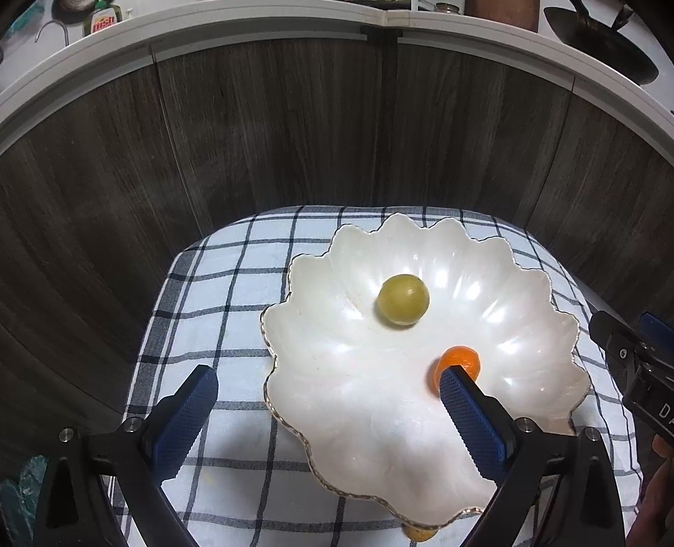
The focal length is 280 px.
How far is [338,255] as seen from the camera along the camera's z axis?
267 mm

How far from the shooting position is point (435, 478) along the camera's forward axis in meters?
0.155

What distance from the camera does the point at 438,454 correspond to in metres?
0.174

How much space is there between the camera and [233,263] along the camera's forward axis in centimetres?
32.5

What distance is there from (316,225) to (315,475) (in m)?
0.317

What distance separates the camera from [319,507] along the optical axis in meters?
0.152

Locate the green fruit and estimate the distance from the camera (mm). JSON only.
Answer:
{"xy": [402, 299], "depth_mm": 239}

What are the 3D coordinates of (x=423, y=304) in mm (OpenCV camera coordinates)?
(80, 28, 242)

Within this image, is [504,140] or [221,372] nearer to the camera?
[221,372]

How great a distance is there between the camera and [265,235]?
1.192 ft

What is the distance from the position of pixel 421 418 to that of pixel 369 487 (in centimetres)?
8.7

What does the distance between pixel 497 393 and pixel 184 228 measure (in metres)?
0.474

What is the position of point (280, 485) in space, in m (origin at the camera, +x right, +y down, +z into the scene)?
(-0.043, 0.164, 0.163)

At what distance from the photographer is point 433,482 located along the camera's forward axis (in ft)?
0.494

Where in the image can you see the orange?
(462, 360)

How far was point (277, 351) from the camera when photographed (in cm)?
19.0

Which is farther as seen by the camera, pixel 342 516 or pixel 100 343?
pixel 100 343

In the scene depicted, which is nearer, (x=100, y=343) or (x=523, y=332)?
(x=523, y=332)

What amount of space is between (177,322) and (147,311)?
0.217m
